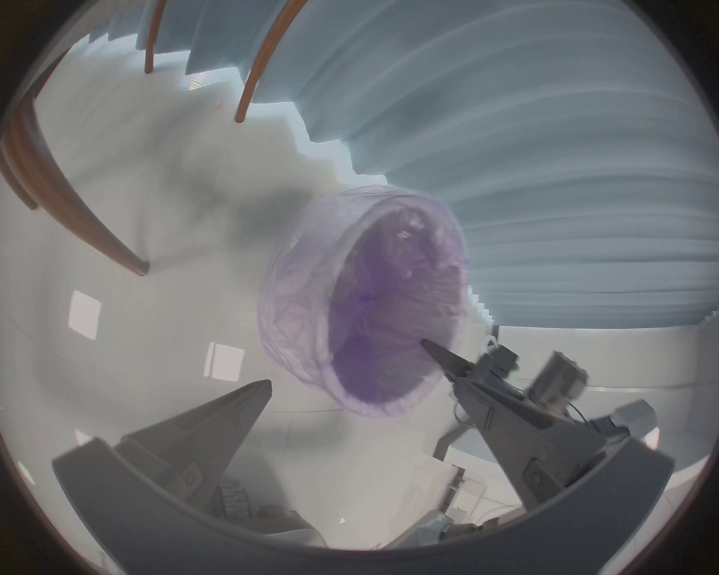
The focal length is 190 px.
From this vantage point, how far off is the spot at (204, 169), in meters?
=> 0.315 m
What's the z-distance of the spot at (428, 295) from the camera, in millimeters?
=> 283 mm
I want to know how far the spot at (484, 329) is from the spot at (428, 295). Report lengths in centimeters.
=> 185.3 cm
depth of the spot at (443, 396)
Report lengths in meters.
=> 1.087 m
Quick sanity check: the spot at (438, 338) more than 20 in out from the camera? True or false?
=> false
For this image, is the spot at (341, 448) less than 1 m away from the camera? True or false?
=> true
